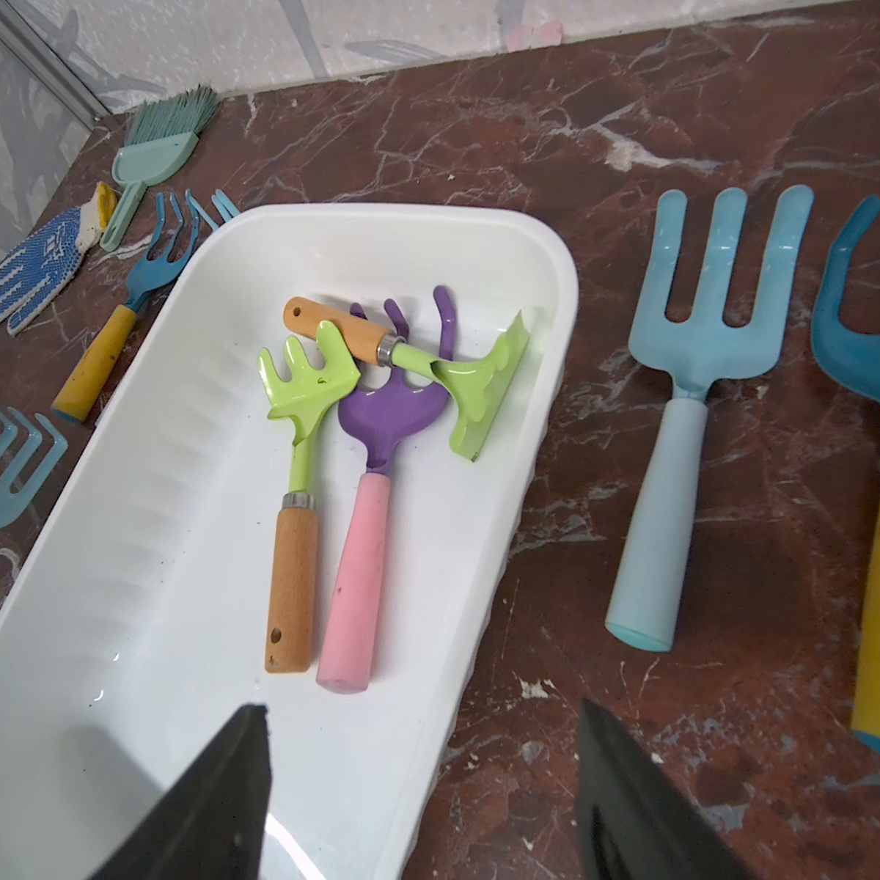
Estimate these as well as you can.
Does the pink handle at (347, 652) fall inside a 7 cm radius around the gripper's fingertips?
Answer:
No
Would the gripper be moving away from the wooden handle at (298, 521) if it shifted to the right?
Answer:
Yes
